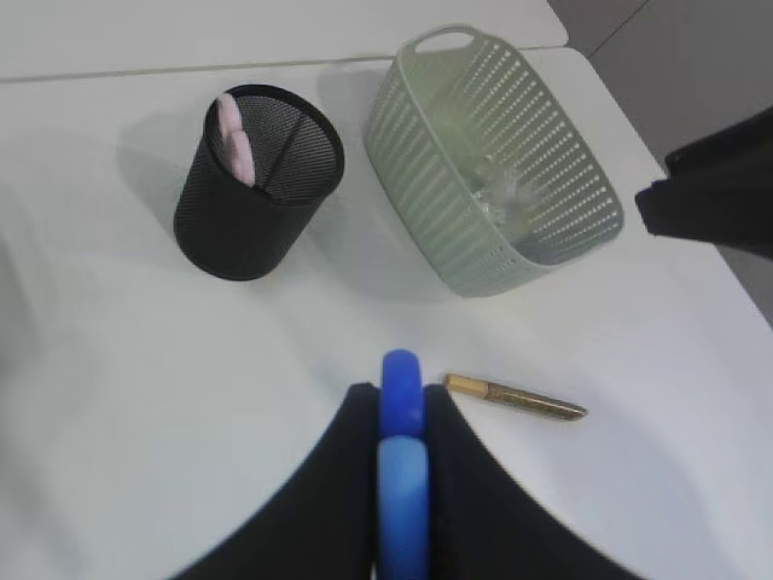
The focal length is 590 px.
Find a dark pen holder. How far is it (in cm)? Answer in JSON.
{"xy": [237, 228], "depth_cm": 34.7}
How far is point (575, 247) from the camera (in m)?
0.508
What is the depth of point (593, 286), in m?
0.572
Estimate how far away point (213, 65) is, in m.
0.476
